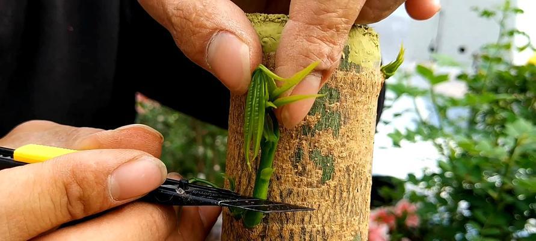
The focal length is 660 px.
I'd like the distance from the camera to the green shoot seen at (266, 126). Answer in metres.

approximately 0.166 m

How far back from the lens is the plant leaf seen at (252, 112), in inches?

approximately 6.3 in

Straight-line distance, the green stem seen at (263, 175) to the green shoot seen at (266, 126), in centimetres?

approximately 1.2 cm

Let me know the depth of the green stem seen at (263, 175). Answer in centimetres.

approximately 16.8 cm

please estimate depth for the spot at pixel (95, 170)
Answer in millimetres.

approximately 160 mm

